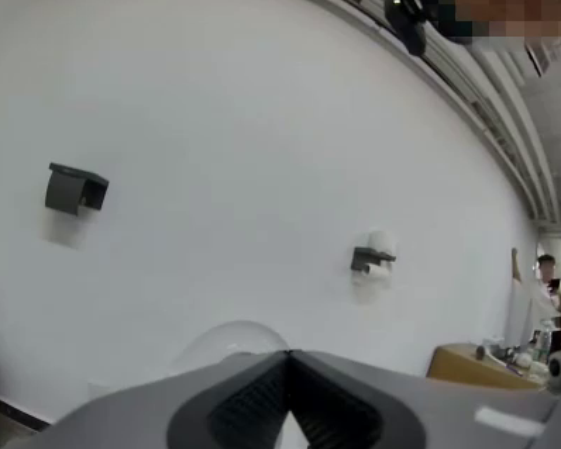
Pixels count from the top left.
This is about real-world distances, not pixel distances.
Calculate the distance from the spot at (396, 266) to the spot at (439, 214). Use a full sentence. The actual distance between the spot at (396, 266) and the spot at (439, 214) is close to 50 cm.
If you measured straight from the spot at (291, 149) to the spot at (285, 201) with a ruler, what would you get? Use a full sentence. From the spot at (291, 149) to the spot at (285, 201) it is 21 cm.
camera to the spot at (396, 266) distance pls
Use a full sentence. The distance from the camera to the spot at (396, 266) comes out to 96 cm.
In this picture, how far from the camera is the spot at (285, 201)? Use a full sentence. The depth of the spot at (285, 201) is 79 cm.
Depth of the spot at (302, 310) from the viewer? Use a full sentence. The distance from the camera to the spot at (302, 310) comes out to 77 cm.
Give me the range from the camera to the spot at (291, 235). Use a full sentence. The depth of the spot at (291, 235) is 78 cm.
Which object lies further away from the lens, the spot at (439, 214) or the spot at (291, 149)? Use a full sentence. Of the spot at (439, 214) and the spot at (291, 149), the one farther from the camera is the spot at (439, 214).
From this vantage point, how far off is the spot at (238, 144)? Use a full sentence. The depth of the spot at (238, 144) is 75 cm.
